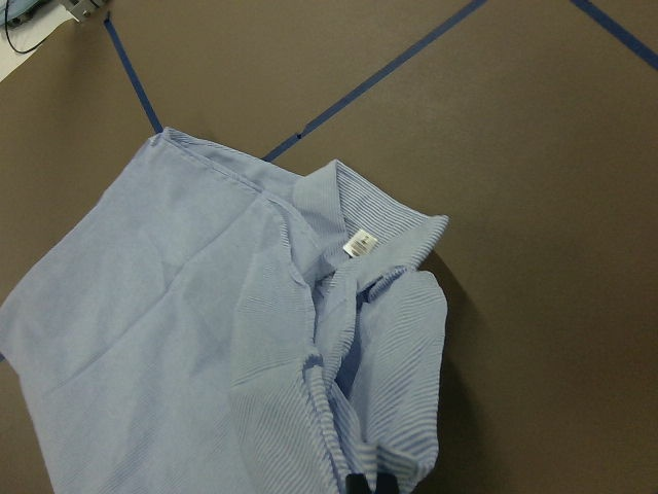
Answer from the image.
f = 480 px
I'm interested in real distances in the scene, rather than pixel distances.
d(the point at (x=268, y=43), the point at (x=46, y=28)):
608mm
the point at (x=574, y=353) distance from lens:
333mm
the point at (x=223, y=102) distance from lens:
517mm
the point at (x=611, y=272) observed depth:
340mm
